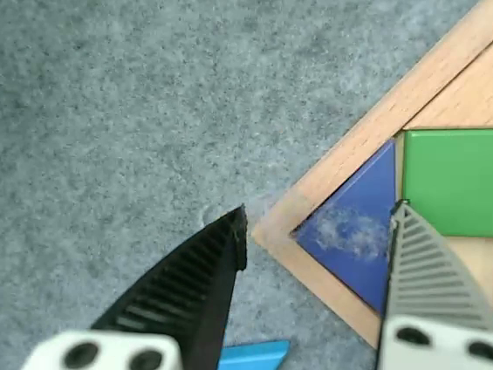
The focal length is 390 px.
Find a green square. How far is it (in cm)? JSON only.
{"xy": [465, 175], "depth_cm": 12.1}
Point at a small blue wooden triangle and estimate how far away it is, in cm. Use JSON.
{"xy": [265, 356], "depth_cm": 15.2}
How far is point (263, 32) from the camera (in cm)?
13.1
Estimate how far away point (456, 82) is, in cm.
11.6
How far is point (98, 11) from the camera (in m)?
0.14
